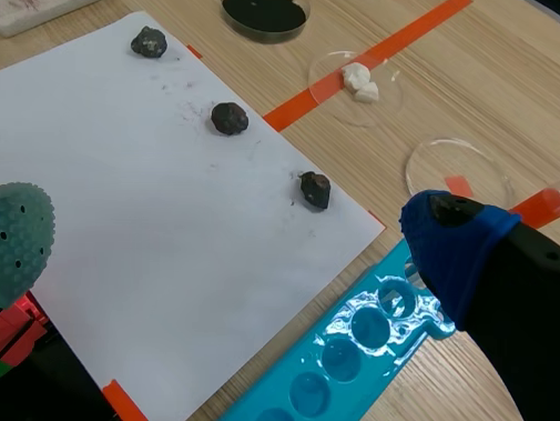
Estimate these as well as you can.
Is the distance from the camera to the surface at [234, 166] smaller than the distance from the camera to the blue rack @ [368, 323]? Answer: no
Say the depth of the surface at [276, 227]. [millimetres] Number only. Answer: 314
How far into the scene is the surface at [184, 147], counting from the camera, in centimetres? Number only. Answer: 33.2
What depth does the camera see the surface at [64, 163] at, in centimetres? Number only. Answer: 30.8
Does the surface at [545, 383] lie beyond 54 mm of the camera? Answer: yes
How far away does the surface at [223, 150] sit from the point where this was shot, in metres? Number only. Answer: 0.337
